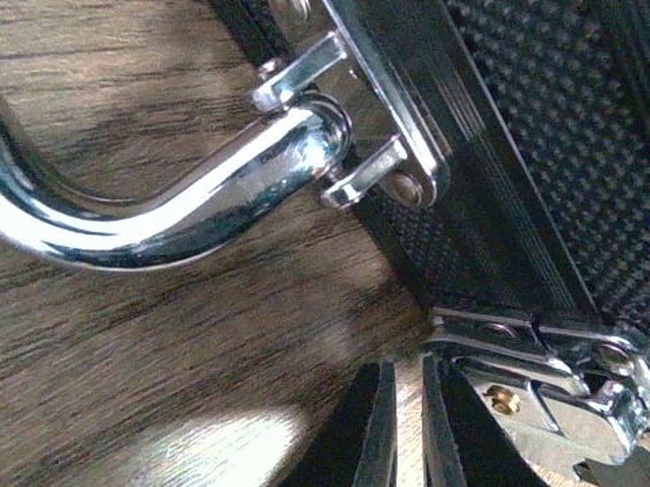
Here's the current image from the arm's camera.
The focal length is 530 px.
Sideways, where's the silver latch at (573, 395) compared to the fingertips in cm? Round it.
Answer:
right 2
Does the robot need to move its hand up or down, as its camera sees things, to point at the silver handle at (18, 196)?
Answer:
up
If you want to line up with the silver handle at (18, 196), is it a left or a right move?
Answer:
left
